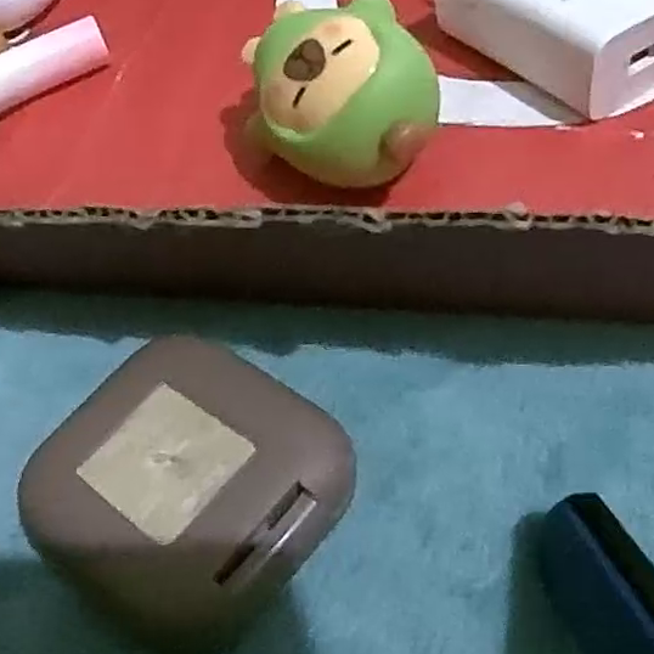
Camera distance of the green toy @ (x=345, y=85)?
about 14.8 centimeters
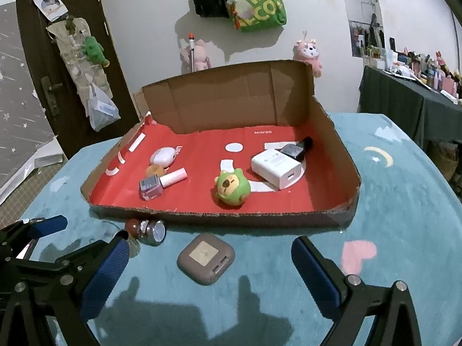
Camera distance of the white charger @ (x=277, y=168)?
about 24.6 centimeters
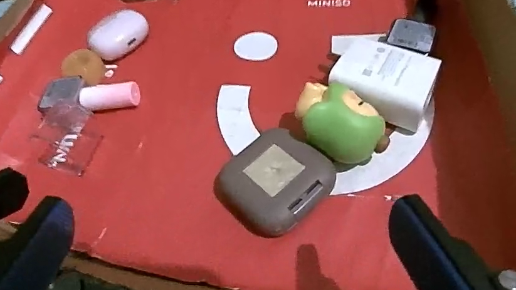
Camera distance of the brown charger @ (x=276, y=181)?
about 18.0 centimeters
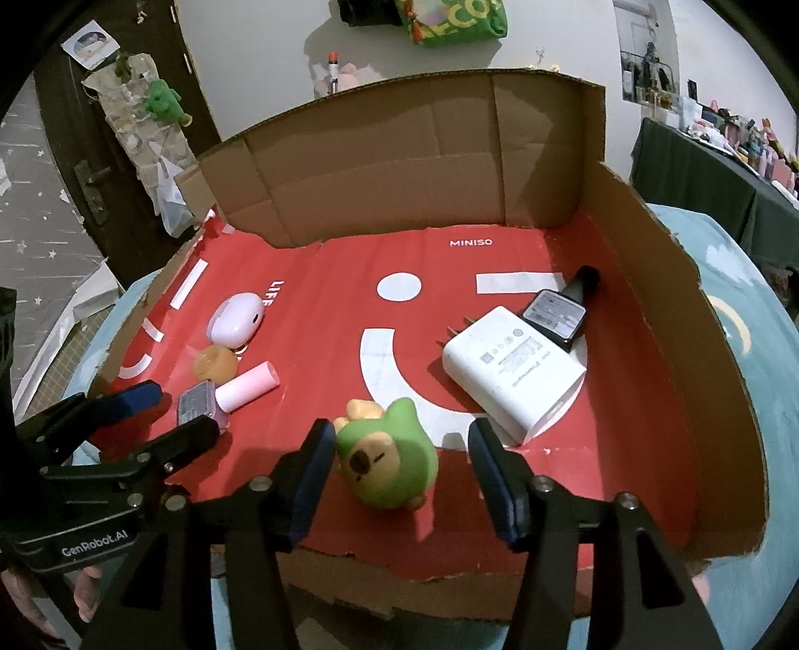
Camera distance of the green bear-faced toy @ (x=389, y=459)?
about 10.7 centimeters
